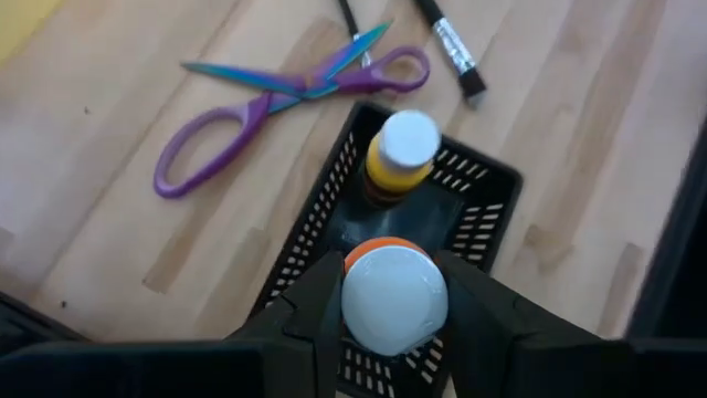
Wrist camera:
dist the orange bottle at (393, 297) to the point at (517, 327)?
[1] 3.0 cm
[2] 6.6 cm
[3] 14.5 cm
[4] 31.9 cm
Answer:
[1]
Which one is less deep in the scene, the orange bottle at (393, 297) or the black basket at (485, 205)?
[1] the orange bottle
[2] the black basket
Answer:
[1]
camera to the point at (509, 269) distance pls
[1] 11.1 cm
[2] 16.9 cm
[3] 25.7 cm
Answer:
[3]
